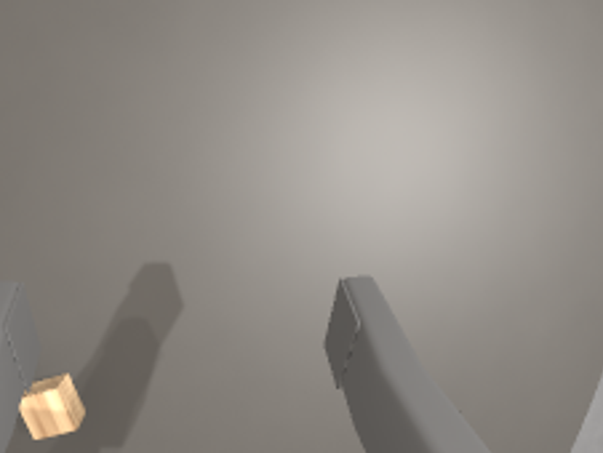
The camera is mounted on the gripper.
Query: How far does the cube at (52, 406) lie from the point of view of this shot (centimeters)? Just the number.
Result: 19.1
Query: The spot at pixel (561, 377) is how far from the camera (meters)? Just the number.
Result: 0.274
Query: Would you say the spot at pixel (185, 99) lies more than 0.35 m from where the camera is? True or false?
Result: False.
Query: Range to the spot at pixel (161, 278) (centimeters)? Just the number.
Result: 22.0
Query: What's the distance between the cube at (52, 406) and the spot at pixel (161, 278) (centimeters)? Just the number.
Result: 7.9
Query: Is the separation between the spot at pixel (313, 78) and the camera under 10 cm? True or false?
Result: False.
